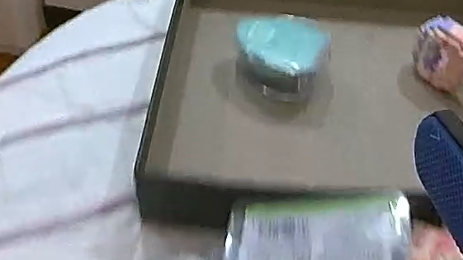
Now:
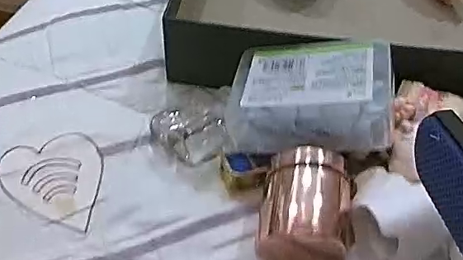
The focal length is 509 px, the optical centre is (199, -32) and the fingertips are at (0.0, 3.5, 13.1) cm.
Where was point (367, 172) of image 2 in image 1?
out of view
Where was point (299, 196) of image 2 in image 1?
out of view
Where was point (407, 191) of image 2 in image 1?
out of view
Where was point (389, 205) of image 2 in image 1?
out of view
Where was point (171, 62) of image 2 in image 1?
[146, 209]
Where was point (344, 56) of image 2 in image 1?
[355, 220]
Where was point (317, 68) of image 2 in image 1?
[323, 237]
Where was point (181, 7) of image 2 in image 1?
[152, 144]
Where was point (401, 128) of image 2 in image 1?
out of view
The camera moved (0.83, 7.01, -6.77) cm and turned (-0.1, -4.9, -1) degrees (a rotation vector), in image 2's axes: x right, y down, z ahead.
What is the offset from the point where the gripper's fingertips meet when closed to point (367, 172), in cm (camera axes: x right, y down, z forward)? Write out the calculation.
Match in image 1: out of view, so can't triangulate
Depth by eye ~ 24.7 cm
Right of the camera ~ 9.0 cm
Down from the camera ~ 11.0 cm
From the fingertips = (right, down, depth) - fingertips = (9.0, 11.0, 24.7) - (0.0, 3.5, 13.1) = (9.0, 7.5, 11.6) cm
Between the fingers? no
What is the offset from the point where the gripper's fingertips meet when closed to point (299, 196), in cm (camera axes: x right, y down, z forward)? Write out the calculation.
Match in image 1: out of view, so can't triangulate
Depth by eye ~ 22.4 cm
Right of the camera ~ 4.8 cm
Down from the camera ~ 11.0 cm
From the fingertips = (right, down, depth) - fingertips = (4.8, 11.0, 22.4) - (0.0, 3.5, 13.1) = (4.8, 7.5, 9.3) cm
Between the fingers? no
